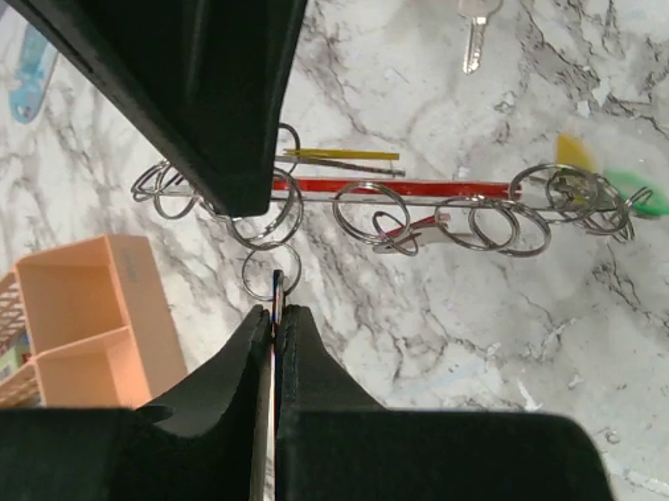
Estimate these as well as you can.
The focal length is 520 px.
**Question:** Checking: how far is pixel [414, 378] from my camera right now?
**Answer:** It's about 31.3 centimetres away.

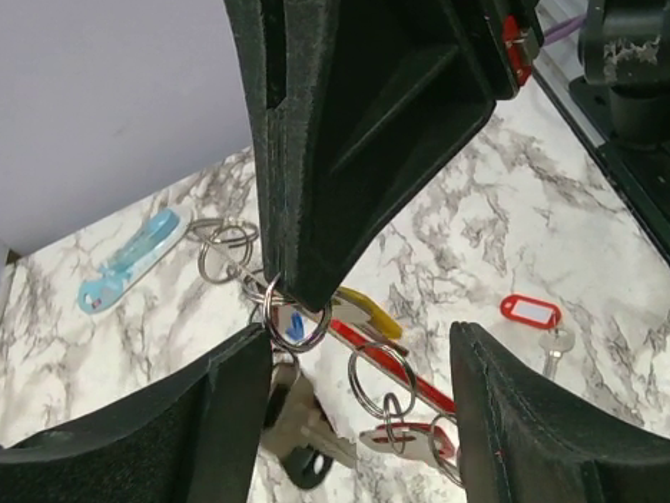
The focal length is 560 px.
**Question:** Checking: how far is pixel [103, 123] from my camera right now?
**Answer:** It's about 72.8 centimetres away.

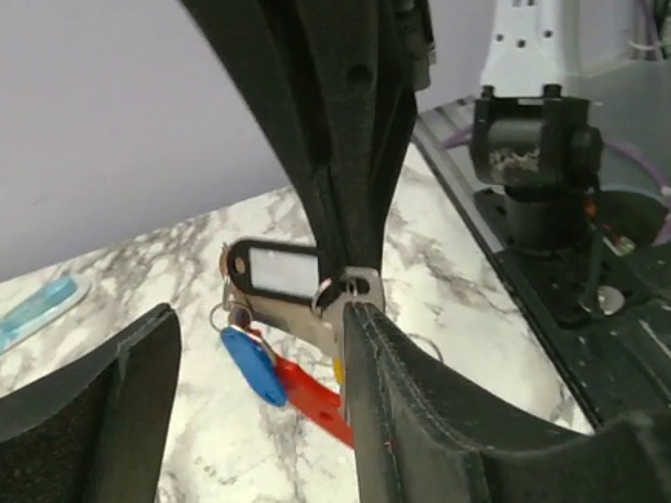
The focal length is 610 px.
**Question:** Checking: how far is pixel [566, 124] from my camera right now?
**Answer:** It's about 43.1 centimetres away.

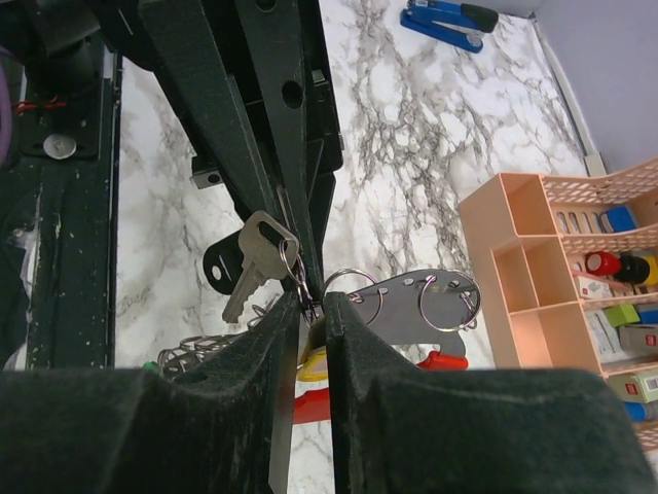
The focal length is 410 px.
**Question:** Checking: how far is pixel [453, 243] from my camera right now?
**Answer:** It's about 53.4 centimetres away.

